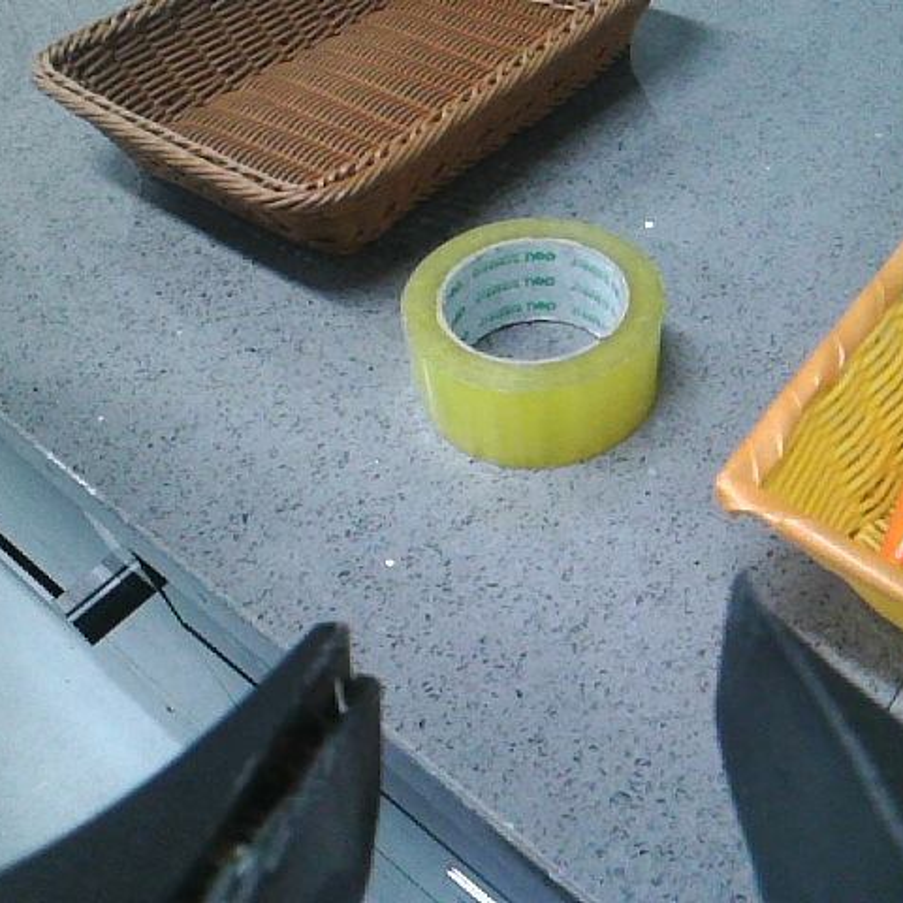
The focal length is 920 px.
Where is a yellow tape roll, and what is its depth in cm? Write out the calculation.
Position in the image: (552, 412)
Edge pixels: (409, 342), (659, 342)
Span in the image = 659 − 409 = 250 px
True span ≈ 10.2 cm
Depth = focal length × true span ÷ span in the image = 920 × 10.2 ÷ 250 = 37.5 cm
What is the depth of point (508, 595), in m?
0.351
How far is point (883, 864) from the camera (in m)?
0.066
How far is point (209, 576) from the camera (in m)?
0.364
